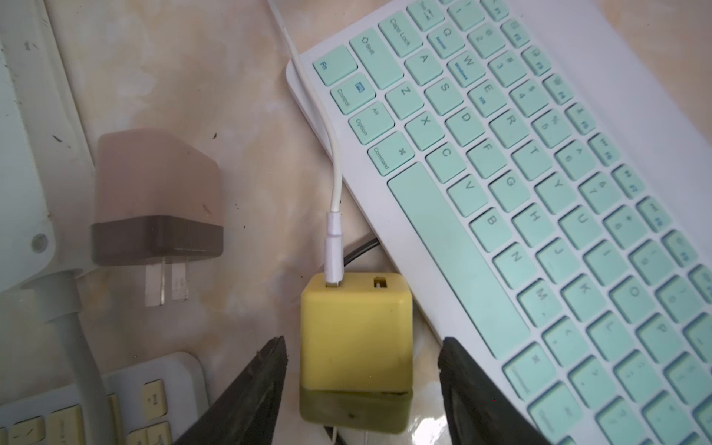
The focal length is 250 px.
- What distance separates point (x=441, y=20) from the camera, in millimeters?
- 127 millimeters
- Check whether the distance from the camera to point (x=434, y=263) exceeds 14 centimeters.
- No
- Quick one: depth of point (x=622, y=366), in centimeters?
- 10.3 centimeters
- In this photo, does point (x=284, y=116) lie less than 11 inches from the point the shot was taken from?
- Yes
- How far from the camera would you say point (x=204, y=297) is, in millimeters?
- 118 millimeters
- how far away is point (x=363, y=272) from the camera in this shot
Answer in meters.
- 0.118 meters
